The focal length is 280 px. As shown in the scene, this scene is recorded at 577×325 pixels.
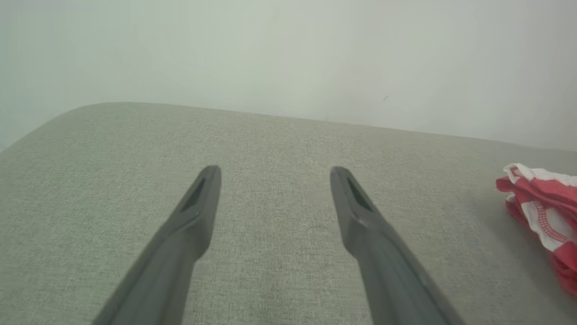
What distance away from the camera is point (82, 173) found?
0.258 m

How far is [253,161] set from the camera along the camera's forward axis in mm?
302

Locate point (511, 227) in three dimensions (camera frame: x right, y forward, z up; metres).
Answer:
(0.216, 0.275, -0.063)

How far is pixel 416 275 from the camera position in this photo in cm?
6.6

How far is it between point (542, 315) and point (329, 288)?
161 mm

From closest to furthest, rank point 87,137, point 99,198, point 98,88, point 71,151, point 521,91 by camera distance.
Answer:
point 99,198 → point 71,151 → point 87,137 → point 98,88 → point 521,91

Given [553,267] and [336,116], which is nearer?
[553,267]

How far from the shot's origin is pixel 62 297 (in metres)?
0.159

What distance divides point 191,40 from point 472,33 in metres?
0.560

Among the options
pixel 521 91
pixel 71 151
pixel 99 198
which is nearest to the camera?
pixel 99 198

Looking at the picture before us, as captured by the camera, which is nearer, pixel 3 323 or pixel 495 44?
pixel 3 323

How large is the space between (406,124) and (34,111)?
880 mm

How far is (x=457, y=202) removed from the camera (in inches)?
11.58

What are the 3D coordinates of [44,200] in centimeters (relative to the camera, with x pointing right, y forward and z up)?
(-22.0, 22.1, -3.5)

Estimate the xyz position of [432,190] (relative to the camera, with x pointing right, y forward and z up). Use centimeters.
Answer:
(15.4, 30.4, -3.0)

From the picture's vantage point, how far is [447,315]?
5.8cm

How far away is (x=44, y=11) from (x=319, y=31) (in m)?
0.547

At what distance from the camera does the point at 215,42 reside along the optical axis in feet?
1.768

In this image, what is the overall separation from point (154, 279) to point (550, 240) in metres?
0.288

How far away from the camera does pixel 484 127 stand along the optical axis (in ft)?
2.210

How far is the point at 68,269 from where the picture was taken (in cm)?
17.4

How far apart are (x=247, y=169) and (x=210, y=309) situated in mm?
148

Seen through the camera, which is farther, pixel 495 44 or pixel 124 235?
pixel 495 44
